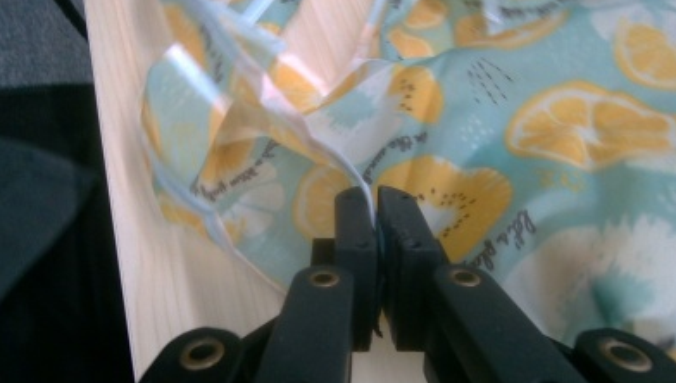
The image puts the spot at pixel (442, 230) at a depth of 13 cm.
For the spot at pixel (176, 213) versus the spot at pixel (338, 62), closer to the camera is the spot at pixel (176, 213).
Looking through the camera, the spot at pixel (473, 316) is about 6 cm away.
For the spot at pixel (326, 335) versus the spot at pixel (235, 226), the deeper object is the spot at pixel (235, 226).
The estimated depth of the spot at pixel (347, 245) from the camera is 8 cm.
In the real scene, the spot at pixel (326, 335) and the spot at pixel (235, 226) are separated by 9 cm, point to point.
